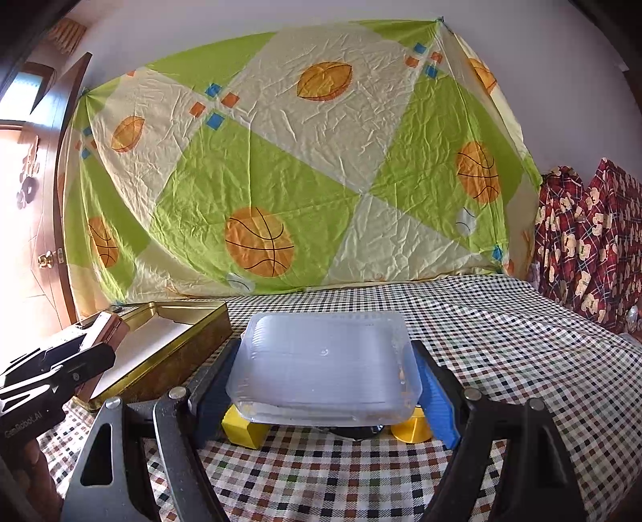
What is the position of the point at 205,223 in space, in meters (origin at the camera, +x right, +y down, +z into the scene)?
(-0.272, -0.121, 0.512)

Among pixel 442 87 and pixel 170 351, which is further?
pixel 442 87

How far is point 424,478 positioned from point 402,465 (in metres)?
0.02

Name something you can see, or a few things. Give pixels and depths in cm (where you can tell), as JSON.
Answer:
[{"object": "clear plastic container", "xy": [325, 361]}, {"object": "yellow block", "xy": [242, 430], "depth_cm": 14.6}]

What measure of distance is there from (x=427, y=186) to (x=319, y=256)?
0.963ft

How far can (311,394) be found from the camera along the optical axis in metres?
0.09

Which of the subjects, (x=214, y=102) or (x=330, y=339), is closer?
(x=330, y=339)

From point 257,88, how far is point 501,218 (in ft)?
2.21

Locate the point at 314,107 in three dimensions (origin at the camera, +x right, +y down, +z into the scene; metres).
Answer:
(-0.021, -0.381, 0.461)

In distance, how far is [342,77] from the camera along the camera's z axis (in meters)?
0.44

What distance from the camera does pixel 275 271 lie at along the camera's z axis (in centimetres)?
54.0

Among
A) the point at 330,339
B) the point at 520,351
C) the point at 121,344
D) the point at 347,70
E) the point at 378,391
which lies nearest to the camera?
the point at 378,391

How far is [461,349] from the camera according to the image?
0.844ft

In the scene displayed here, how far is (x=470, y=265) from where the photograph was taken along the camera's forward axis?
524 millimetres

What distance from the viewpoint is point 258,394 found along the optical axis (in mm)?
87

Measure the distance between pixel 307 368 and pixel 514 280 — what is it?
54.5 cm

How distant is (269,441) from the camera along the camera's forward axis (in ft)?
0.53

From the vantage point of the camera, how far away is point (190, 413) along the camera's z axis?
0.208ft
